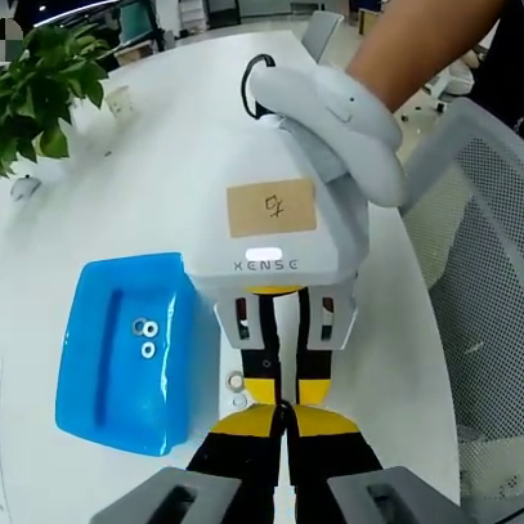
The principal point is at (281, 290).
Q1. With axes x forward, y right, z up, give the vector in centimeters that goes from the camera to the tan sticker.
A1. (7.3, -0.3, 2.0)

